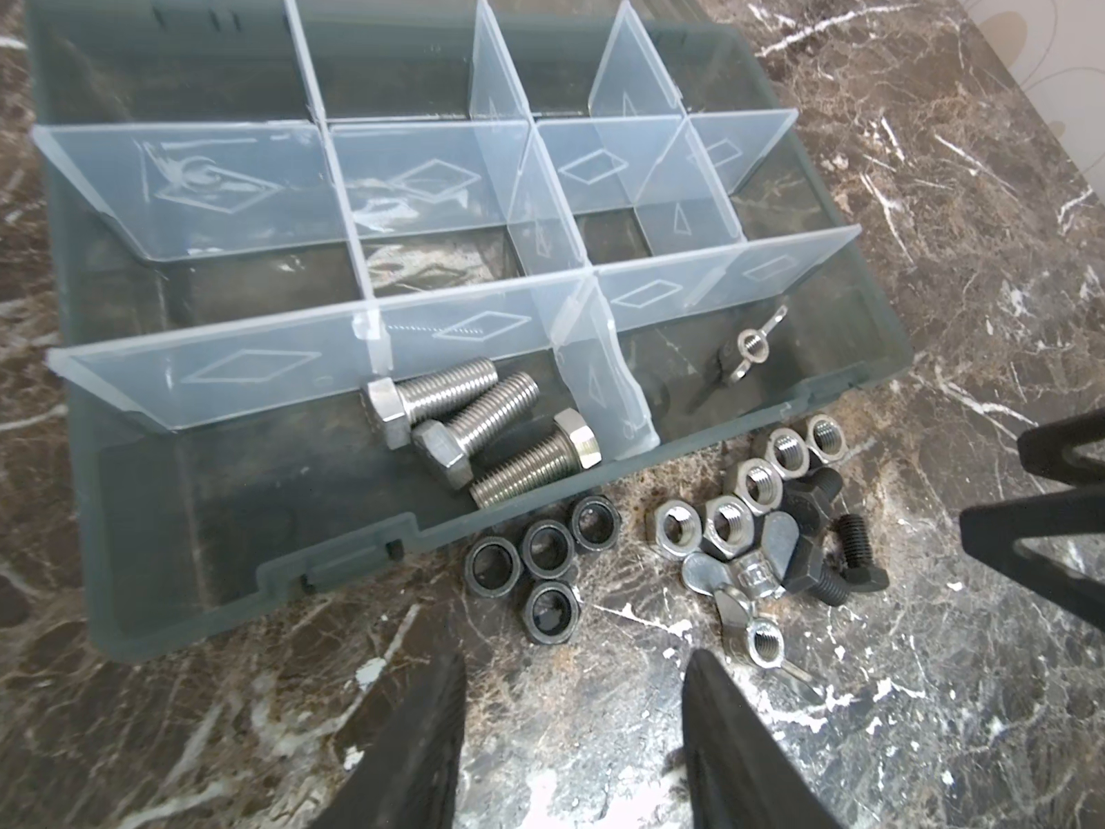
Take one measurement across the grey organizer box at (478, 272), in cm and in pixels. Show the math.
Physical size ≈ 29.5 cm
Edges: (66, 337), (837, 216)
Size in the image = √((837 - 66)² + (337 - 216)²) = 780 px
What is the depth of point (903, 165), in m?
0.351
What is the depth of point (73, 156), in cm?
13.4
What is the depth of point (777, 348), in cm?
25.5
